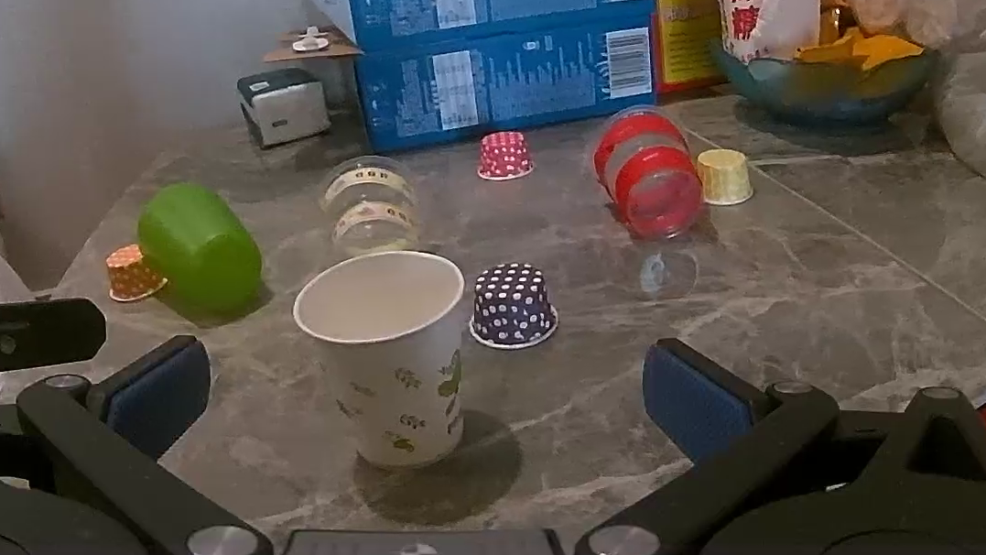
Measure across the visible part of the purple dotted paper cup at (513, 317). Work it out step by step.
Actual size: about 4.8 cm
Endpoints: (513, 263), (513, 349)
Size in pixels = 349 - 263 = 86 px
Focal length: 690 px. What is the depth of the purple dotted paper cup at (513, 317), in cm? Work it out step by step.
Depth = focal length * actual size / size in pixels = 690 * 4.8 / 86 = 38.5 cm
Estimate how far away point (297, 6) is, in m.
0.870
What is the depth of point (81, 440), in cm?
7.2
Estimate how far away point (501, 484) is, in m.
0.266
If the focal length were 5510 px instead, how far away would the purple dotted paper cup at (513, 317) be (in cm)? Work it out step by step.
Depth = focal length * actual size / size in pixels = 5510 * 4.8 / 86 = 307.5 cm
